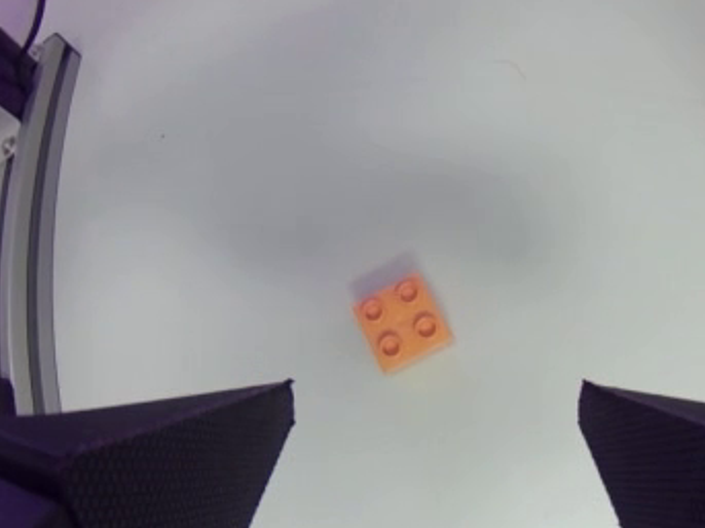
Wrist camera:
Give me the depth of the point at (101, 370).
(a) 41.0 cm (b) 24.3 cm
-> b
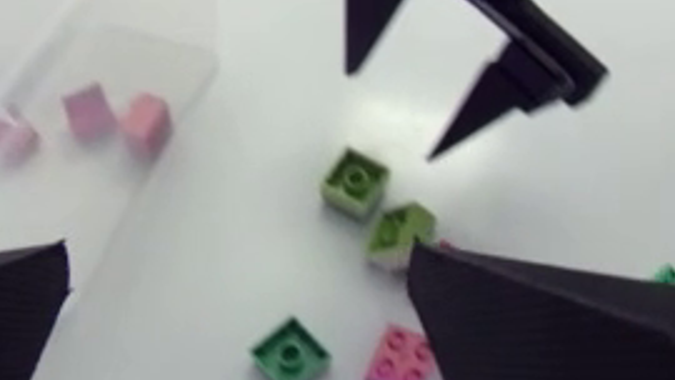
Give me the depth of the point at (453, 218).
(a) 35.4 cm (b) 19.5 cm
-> a
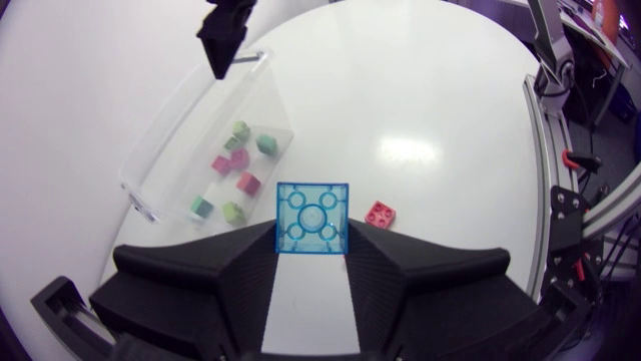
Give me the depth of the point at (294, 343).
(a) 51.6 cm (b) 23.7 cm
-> b
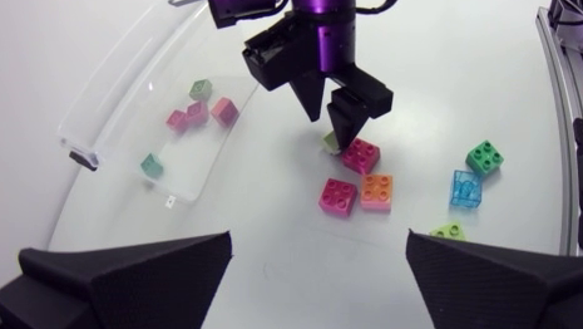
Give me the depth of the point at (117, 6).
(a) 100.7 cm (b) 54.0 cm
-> b
